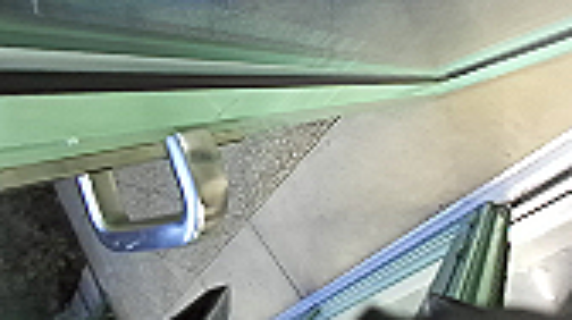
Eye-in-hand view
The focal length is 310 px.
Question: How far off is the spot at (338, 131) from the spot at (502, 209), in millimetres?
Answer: ~604 mm

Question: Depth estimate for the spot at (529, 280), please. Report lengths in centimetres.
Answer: 98.1 cm from the camera.

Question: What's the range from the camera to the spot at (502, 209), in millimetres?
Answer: Maybe 926 mm.

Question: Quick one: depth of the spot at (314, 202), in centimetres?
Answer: Maybe 141.9 cm.

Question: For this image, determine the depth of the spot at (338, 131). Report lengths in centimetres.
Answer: 124.4 cm.

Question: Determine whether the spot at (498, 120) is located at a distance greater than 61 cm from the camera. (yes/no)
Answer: Yes

